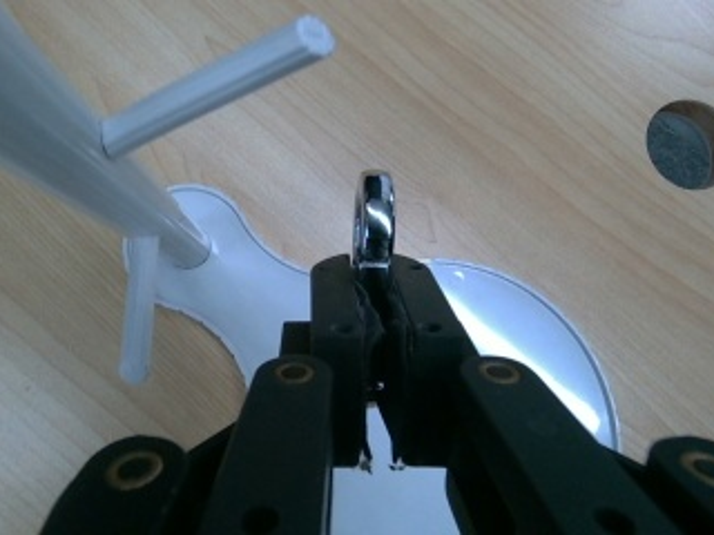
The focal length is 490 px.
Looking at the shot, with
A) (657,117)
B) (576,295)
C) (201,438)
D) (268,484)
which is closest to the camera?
(268,484)

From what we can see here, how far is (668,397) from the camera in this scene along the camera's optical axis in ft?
0.819

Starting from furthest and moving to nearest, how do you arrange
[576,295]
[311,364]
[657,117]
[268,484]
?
[657,117]
[576,295]
[311,364]
[268,484]

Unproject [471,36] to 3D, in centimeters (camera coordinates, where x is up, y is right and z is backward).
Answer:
(12.2, 6.0, -25.8)

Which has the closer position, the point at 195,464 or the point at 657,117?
the point at 195,464

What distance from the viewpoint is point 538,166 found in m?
0.255

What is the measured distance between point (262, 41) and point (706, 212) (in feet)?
0.879

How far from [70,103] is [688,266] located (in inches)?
11.15

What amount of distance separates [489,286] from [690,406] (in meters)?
0.120

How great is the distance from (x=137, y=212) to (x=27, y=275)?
137 millimetres

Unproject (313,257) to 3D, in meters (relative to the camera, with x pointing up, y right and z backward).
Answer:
(0.005, -0.022, -0.237)

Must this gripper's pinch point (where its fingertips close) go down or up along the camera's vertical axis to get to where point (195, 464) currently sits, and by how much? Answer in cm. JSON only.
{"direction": "down", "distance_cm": 1.9}

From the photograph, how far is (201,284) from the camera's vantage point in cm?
21.9

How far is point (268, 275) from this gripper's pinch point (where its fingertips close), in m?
0.118

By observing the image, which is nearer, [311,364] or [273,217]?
[311,364]

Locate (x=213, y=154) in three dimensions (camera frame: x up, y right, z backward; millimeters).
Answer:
(56, -72, -236)

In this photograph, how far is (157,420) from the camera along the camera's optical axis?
0.720 feet

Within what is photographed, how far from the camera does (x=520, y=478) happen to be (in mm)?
54

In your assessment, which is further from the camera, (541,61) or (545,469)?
(541,61)

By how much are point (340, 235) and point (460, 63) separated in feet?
0.365

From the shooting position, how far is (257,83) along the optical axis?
0.084 m

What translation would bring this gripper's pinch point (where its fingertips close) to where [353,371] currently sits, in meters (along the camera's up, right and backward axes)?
(-0.010, -0.002, 0.034)

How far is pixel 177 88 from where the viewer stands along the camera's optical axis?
0.283ft

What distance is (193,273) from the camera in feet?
0.718

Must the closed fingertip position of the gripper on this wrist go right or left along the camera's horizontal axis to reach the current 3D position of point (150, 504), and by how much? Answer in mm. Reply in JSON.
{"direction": "left", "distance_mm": 23}

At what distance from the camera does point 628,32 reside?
26.9 cm

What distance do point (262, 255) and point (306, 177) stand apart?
0.047 m
